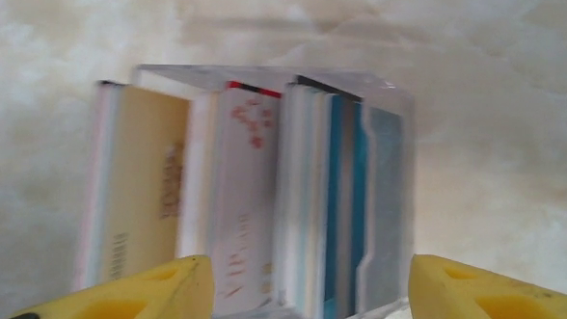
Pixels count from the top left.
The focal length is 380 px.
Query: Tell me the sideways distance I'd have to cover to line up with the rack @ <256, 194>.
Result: Seen from the wrist camera, the rack @ <256, 194> is offset from the fingertips by 2.2 centimetres left.
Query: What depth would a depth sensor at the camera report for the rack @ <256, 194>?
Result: Along the camera's viewing axis, the rack @ <256, 194> is 15.3 centimetres out.
